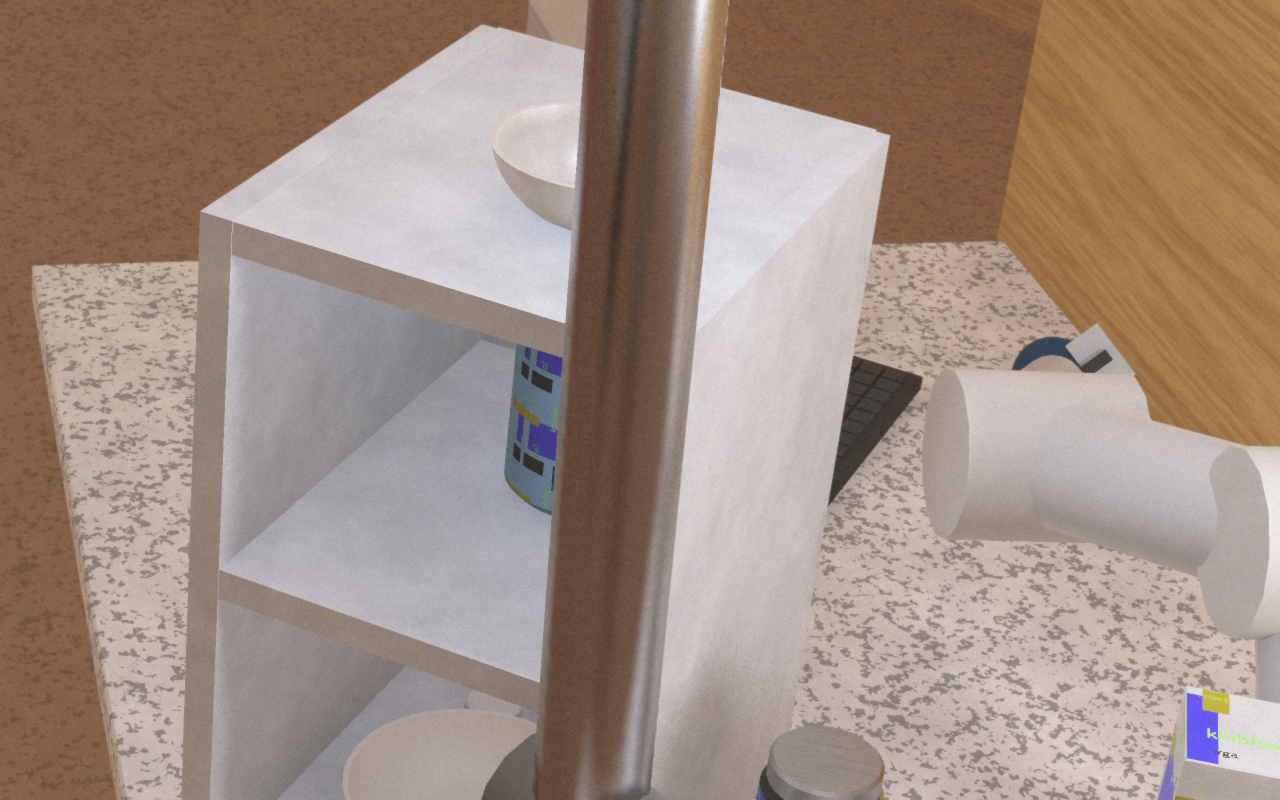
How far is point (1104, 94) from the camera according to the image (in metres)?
2.127

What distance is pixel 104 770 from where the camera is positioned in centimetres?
283.7

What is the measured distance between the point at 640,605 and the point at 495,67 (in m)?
0.416

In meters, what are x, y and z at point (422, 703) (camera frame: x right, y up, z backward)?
(-0.131, -0.183, -1.621)

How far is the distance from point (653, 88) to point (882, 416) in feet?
3.247

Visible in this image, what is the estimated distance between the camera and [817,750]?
140.8 cm

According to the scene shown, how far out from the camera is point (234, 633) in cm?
140.9

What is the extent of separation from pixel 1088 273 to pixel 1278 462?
82.3 cm

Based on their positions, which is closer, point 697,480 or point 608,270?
point 608,270

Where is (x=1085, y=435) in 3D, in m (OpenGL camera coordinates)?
(0.246, -0.020, -1.486)

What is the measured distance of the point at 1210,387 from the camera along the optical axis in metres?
1.981

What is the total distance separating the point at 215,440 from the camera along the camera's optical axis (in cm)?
133.4

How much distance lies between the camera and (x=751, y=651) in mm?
1495

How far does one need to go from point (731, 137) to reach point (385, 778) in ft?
1.370

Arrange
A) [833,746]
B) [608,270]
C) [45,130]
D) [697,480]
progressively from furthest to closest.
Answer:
[45,130], [833,746], [697,480], [608,270]

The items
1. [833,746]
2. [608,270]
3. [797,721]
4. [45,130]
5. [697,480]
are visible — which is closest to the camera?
[608,270]

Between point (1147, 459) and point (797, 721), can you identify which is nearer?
point (1147, 459)

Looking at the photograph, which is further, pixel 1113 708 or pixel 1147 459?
pixel 1113 708

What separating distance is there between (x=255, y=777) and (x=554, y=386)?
286 mm

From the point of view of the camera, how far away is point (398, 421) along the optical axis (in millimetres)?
1519

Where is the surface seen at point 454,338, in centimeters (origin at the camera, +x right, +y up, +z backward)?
(-10.8, 3.6, -157.3)

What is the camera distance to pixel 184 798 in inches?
57.04

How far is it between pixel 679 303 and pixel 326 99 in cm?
339.4
